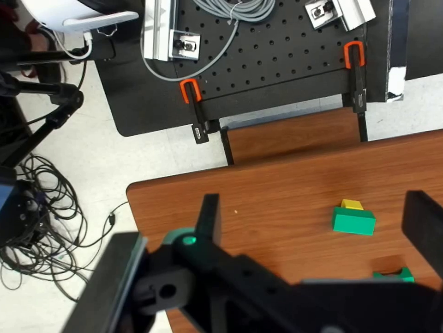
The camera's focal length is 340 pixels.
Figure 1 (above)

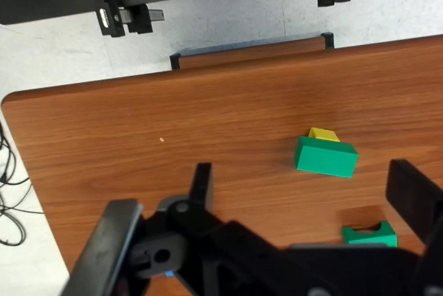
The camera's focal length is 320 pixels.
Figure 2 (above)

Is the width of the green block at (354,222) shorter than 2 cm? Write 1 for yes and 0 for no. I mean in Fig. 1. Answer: 0
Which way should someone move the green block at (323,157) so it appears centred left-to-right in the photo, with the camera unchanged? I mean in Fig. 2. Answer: Left.
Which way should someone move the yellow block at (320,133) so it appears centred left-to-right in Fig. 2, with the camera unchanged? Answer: Left.
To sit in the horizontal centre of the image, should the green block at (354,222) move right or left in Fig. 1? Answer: Left.
